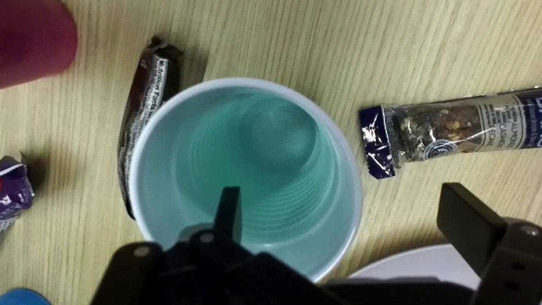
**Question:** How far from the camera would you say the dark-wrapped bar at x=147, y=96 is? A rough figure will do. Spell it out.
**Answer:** nine inches

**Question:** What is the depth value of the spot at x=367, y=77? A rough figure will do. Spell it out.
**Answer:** ten inches

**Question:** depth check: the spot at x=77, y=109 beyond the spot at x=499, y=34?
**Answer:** yes

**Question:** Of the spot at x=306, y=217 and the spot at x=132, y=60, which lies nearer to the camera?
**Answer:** the spot at x=306, y=217

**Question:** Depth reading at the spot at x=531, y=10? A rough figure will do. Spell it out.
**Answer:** nine inches

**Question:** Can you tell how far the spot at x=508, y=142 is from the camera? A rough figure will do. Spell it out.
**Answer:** nine inches

